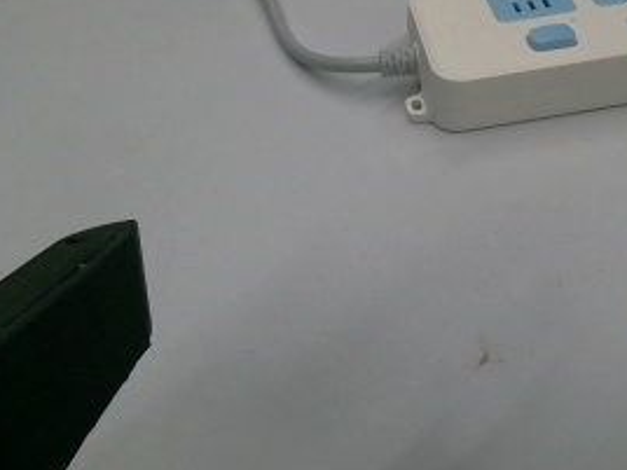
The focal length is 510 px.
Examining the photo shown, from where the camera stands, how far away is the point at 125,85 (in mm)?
277

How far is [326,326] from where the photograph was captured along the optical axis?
177 millimetres

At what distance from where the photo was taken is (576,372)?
0.15 meters

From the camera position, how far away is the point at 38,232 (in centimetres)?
22.7

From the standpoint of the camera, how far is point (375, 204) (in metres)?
0.20

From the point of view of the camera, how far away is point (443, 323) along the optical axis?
0.17 metres

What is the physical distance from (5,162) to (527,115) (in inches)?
9.63

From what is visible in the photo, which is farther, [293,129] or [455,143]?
[293,129]

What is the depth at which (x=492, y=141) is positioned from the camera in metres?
0.21

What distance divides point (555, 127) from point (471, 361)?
0.11 meters

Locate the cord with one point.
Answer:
(338, 64)

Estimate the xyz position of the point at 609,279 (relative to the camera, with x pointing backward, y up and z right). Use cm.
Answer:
(-16.4, -1.5, 10.1)

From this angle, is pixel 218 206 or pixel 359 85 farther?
pixel 359 85

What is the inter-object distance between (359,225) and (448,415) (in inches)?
3.08

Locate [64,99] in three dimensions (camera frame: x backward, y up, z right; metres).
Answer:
(-0.280, 0.072, -0.131)

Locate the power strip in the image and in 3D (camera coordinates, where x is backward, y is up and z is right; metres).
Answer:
[623,33], at (-0.190, 0.080, 0.123)

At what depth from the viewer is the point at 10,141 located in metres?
0.27

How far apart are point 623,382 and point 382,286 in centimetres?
8.2

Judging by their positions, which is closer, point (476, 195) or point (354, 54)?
point (476, 195)
